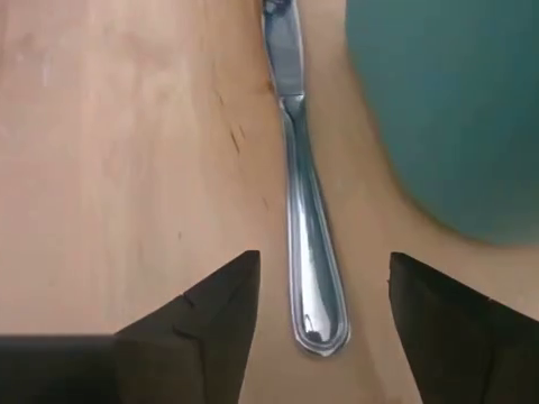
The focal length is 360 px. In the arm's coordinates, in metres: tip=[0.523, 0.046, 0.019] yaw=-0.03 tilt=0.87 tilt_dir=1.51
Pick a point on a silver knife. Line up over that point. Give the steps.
Silver knife: pixel (301, 213)
Spot straight below the gripper: (321, 289)
Error right in the picture ≈ -0.007 m
Error up in the picture ≈ 0.031 m
Picture right, in the arm's axes = (cos(yaw), sin(yaw)) = (cos(-0.03), sin(-0.03)) = (1.000, -0.030)
Picture up, in the arm's axes = (-sin(yaw), cos(yaw)) = (0.030, 1.000)
Move = error right × picture right + error up × picture up = -0.007 × (1.000, -0.030) + 0.031 × (0.030, 1.000) = (-0.006, 0.031) m
New position = tip + move = (0.523, 0.046) + (-0.006, 0.031) = (0.517, 0.077) m
Length of the move = √((-0.006)² + 0.031²) = 0.032 m
Lined up already (within 0.02 m)? 0.032 ≥ 0.02, so no
